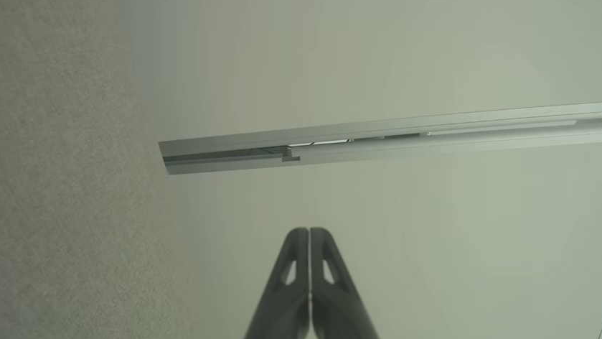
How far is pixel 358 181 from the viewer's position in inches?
28.36

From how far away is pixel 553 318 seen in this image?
800mm

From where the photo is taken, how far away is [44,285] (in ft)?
0.600

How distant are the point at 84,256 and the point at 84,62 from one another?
0.450 feet

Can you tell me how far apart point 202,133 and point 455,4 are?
0.499 meters

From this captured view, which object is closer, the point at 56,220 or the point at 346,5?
the point at 56,220

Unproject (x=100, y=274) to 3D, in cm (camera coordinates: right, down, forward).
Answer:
(-13.5, 7.0, 23.2)

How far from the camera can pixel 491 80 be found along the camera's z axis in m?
0.647

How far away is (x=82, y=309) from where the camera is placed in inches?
8.21

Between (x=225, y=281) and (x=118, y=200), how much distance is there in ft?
1.884

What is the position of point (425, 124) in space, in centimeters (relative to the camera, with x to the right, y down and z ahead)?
(24.0, -8.7, 67.5)

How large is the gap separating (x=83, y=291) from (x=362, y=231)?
60.8 centimetres

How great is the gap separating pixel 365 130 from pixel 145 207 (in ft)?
1.507

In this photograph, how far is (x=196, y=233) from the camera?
756 millimetres

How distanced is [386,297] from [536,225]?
372 millimetres

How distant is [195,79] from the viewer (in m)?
0.648

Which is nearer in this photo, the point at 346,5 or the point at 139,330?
the point at 139,330

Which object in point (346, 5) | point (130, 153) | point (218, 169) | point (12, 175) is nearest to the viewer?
point (12, 175)

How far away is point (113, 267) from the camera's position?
9.84 inches

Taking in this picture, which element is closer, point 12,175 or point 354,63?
point 12,175

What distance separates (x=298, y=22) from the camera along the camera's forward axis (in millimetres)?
619

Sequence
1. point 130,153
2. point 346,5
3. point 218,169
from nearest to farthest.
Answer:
point 130,153
point 346,5
point 218,169

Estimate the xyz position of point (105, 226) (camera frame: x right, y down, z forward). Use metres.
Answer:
(-0.138, 0.040, 0.248)
